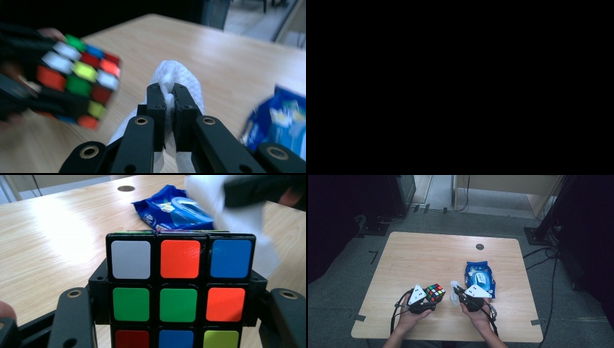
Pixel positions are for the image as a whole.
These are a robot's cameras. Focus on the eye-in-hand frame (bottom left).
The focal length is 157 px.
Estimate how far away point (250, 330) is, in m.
0.163
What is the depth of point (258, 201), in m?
0.145
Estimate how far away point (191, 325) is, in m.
0.072
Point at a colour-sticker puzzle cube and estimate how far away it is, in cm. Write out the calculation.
Position in the image: (179, 294)
Edges: (108, 289), (248, 289)
Apparent size = 248 - 108 = 140 px
Physical size: about 6.3 cm
Distance from the camera = focal length * physical size / apparent size = 157 * 6.3 / 140 = 7.1 cm
